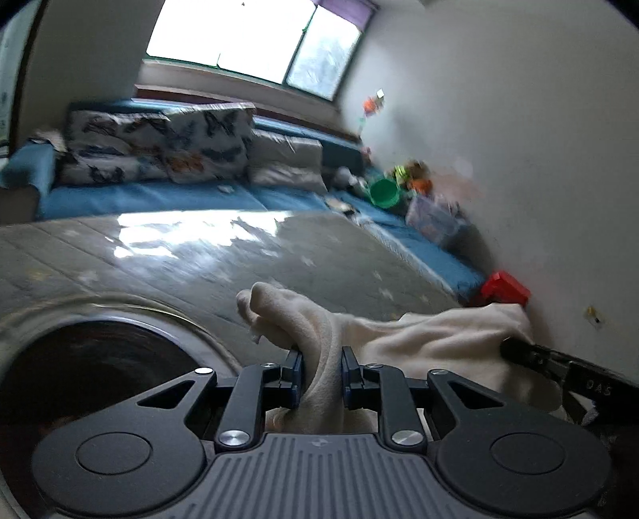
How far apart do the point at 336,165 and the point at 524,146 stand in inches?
57.38

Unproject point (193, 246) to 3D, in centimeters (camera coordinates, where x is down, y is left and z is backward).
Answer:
(-5.0, 18.3, -39.3)

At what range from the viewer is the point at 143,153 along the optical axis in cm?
125.0

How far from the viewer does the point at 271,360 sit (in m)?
0.28

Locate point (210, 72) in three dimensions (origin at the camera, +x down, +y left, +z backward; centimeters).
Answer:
(-167.5, 89.9, -182.4)

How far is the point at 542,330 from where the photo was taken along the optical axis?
61.83 inches

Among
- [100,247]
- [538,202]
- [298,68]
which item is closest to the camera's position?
[100,247]

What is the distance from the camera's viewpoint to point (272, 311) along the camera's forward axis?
167 millimetres

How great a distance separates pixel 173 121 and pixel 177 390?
5.574 ft

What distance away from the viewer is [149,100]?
4.529 ft

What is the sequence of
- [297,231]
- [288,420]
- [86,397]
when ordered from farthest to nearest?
[297,231]
[86,397]
[288,420]

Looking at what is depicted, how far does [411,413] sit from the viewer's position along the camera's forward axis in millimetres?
71

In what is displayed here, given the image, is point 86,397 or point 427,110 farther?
point 427,110

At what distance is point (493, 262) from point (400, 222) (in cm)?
72.6

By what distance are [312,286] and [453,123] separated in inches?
85.28

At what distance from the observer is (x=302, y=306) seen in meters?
0.17

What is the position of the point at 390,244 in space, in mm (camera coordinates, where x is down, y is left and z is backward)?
(-215, -386, -1657)

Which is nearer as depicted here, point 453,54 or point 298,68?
point 453,54

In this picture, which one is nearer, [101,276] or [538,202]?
[101,276]

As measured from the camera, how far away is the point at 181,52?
65.66 inches

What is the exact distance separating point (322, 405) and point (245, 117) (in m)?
1.85

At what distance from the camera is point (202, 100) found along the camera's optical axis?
1.71 metres

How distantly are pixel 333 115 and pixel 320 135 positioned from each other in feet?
2.77
